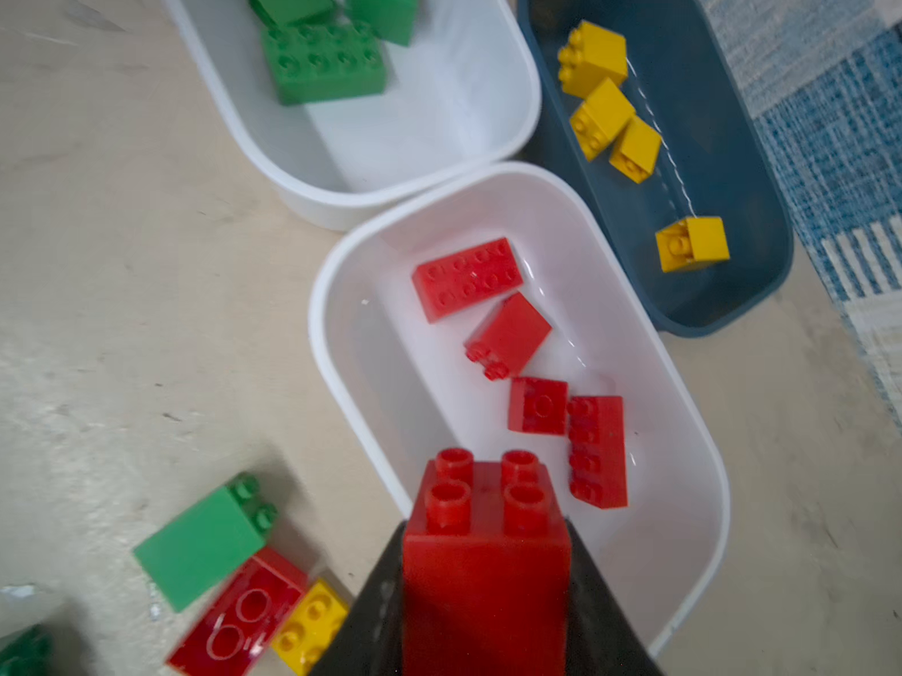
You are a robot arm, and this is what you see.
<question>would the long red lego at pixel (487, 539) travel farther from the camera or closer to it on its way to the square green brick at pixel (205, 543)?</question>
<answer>Farther</answer>
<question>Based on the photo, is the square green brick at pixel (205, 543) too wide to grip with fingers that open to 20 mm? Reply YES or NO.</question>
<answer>YES</answer>
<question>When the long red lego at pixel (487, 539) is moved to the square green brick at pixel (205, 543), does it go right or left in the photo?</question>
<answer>Left</answer>
